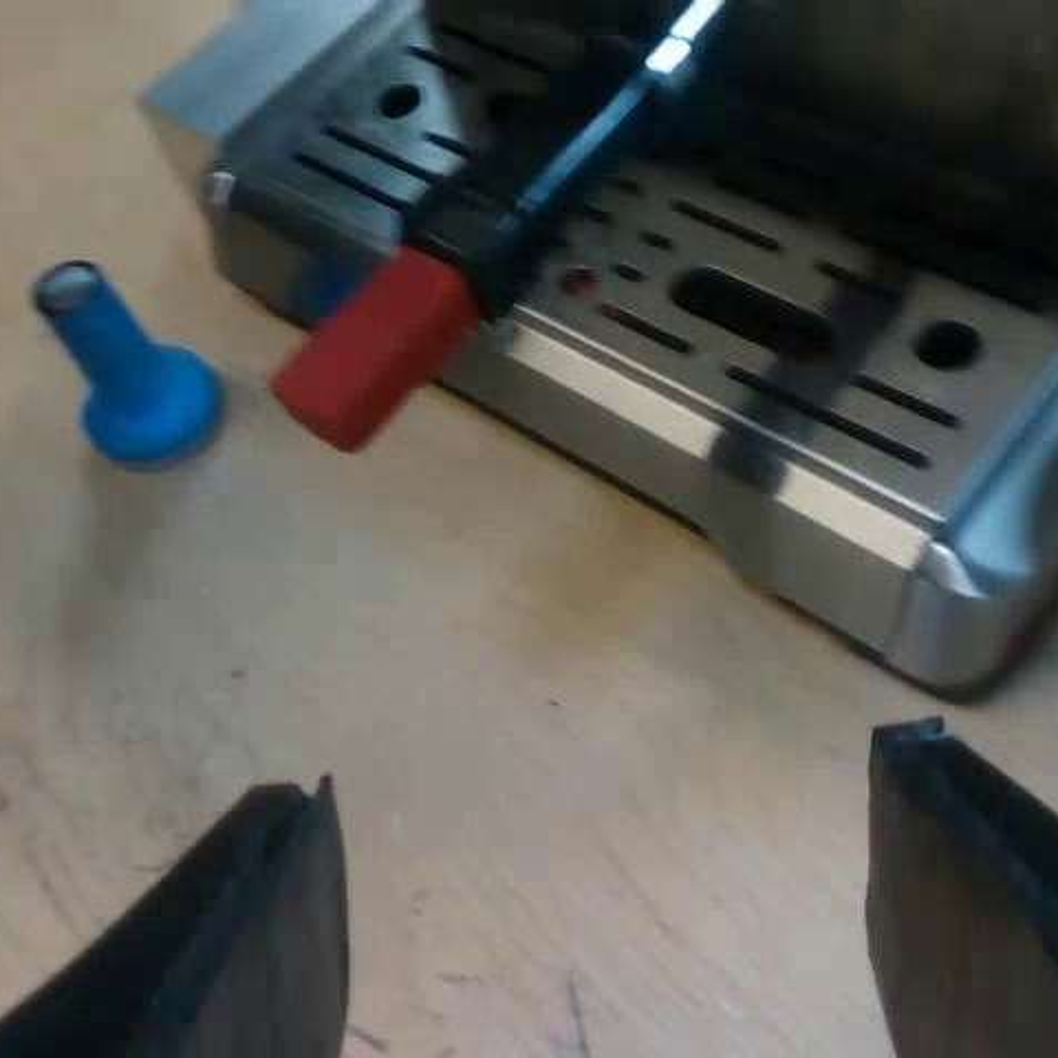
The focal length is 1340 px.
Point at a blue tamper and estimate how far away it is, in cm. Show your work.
Position in the image: (131, 380)
Opposite edges: (33, 304), (200, 448)
Size in the image = sqrt((200 - 33)**2 + (448 - 304)**2) = 221 px
Actual size ~ 7.4 cm
Depth = focal length * actual size / size in the image = 1340 * 7.4 / 221 = 44.9 cm
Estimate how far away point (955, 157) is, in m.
0.412
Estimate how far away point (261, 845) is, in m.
0.102
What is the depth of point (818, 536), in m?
0.368
